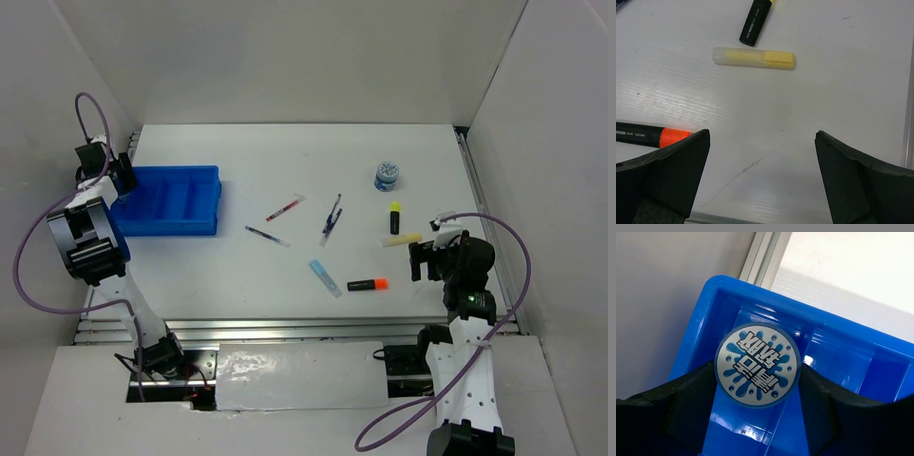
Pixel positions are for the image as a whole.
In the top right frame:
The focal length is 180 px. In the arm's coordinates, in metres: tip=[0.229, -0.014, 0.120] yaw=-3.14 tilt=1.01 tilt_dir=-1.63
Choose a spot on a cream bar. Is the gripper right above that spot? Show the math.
Cream bar: pixel (753, 58)
Spot straight below the gripper: (758, 134)
Error right in the picture ≈ -0.008 m
Error up in the picture ≈ 0.108 m
Picture right, in the arm's axes = (cos(yaw), sin(yaw)) = (cos(-3.14), sin(-3.14)) = (-1.000, -0.002)
Picture up, in the arm's axes = (-sin(yaw), cos(yaw)) = (0.002, -1.000)
Move = error right × picture right + error up × picture up = -0.008 × (-1.000, -0.002) + 0.108 × (0.002, -1.000) = (0.008, -0.108) m
Goal = tip + move = (0.229, -0.014) + (0.008, -0.108) = (0.237, -0.122) m
Distance to move = √(0.008² + (-0.108)²) = 0.108 m
Lined up (within 0.02 m)? 0.108 ≥ 0.02, so no
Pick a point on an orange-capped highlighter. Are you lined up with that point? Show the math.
Orange-capped highlighter: pixel (653, 135)
Spot straight below the gripper: (758, 134)
Error right in the picture ≈ -0.135 m
Error up in the picture ≈ -0.002 m
Picture right, in the arm's axes = (cos(yaw), sin(yaw)) = (cos(-3.14), sin(-3.14)) = (-1.000, -0.002)
Picture up, in the arm's axes = (-sin(yaw), cos(yaw)) = (0.002, -1.000)
Move = error right × picture right + error up × picture up = -0.135 × (-1.000, -0.002) + (-0.002) × (0.002, -1.000) = (0.135, 0.002) m
Goal = tip + move = (0.229, -0.014) + (0.135, 0.002) = (0.364, -0.012) m
Distance to move = √(0.135² + 0.002²) = 0.135 m
Lined up (within 0.02 m)? 0.135 ≥ 0.02, so no
